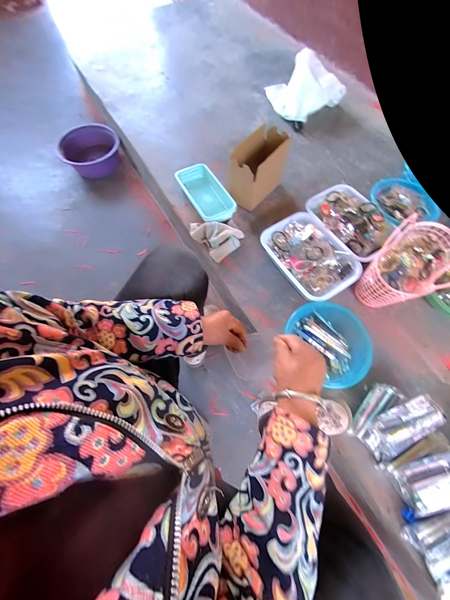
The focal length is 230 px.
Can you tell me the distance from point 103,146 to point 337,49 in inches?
50.43

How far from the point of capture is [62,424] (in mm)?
135

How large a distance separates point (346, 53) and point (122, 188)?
1.312m

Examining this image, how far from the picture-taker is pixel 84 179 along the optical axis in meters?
1.149

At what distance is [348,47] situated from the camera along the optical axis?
3.730 ft

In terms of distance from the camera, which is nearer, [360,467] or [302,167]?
[360,467]

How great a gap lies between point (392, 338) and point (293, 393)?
568mm

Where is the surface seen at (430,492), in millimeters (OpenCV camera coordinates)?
(446, 419, 502)

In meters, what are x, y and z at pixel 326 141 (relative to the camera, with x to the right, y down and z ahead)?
(0.442, -0.694, 1.009)

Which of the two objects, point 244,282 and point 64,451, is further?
point 244,282

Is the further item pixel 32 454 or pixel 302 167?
pixel 302 167

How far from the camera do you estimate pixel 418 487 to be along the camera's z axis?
0.507 metres

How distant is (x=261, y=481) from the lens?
26.9cm

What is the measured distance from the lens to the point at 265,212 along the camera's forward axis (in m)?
0.868

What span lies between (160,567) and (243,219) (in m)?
0.860

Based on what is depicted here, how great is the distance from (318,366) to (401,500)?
0.539 m

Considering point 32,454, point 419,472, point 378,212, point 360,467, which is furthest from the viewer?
point 378,212

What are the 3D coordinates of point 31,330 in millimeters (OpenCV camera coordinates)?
(-179, 28, 213)

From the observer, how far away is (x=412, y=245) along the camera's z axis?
25.27 inches

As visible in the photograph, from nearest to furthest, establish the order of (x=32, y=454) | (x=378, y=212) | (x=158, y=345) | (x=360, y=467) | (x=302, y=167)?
(x=32, y=454), (x=158, y=345), (x=360, y=467), (x=378, y=212), (x=302, y=167)

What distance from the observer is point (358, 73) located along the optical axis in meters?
1.220

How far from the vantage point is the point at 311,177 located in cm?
94.7

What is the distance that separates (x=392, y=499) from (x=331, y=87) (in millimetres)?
1463
